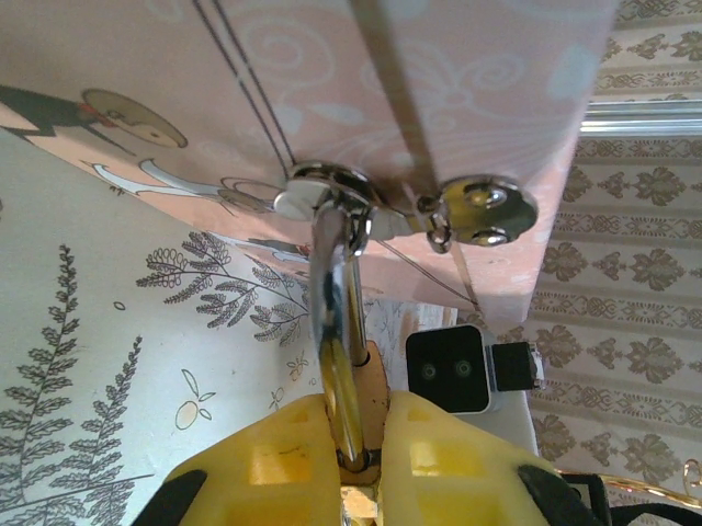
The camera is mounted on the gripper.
Where along the depth axis is the surface at [516, 506], counting from the camera? Use mm. Number only.
55
Where along the depth axis is the surface at [129, 465], counting from the camera? Use mm. Number only.
101
Where along the depth axis is the surface at [112, 242], counting from the camera? Use mm. Number only.
91
Where along the depth axis is the surface at [399, 231], counting from the camera? Use mm. Number only.
94
